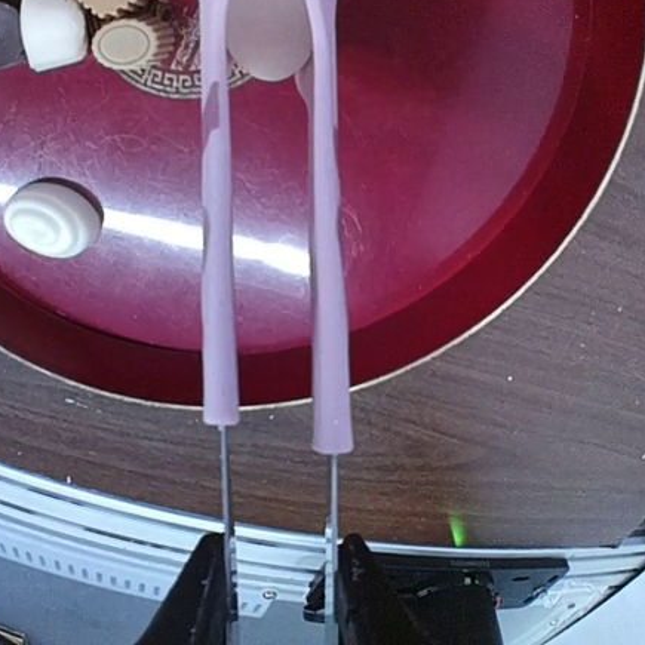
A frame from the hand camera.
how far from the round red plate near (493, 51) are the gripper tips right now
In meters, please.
roughly 0.162 m
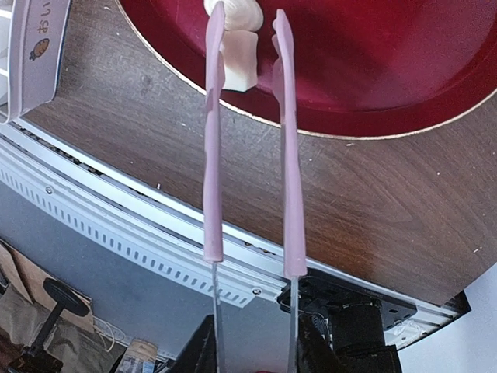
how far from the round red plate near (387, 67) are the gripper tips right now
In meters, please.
roughly 0.168 m
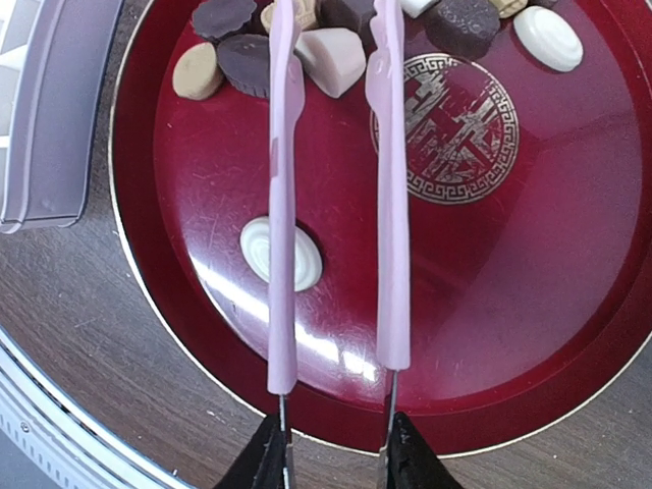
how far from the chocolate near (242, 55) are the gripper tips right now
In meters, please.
roughly 0.141 m
